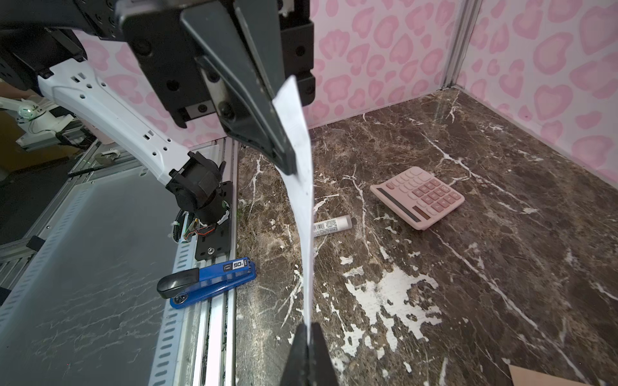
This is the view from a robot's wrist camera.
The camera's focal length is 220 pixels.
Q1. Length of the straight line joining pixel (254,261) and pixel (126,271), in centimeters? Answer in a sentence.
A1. The distance separating pixel (254,261) and pixel (126,271) is roughly 27.6 centimeters.

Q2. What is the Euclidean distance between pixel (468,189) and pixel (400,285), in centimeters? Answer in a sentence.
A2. The distance of pixel (468,189) from pixel (400,285) is about 24.5 centimeters.

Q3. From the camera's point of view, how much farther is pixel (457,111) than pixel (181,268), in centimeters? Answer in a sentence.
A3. Taking pixel (181,268) as the reference, pixel (457,111) is farther away by 16.6 centimeters.

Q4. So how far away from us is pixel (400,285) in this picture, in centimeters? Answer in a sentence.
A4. Measured from the camera, pixel (400,285) is 34.5 centimeters away.

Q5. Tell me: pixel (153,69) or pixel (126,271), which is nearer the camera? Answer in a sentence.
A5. Between pixel (153,69) and pixel (126,271), the lens is nearest to pixel (153,69).

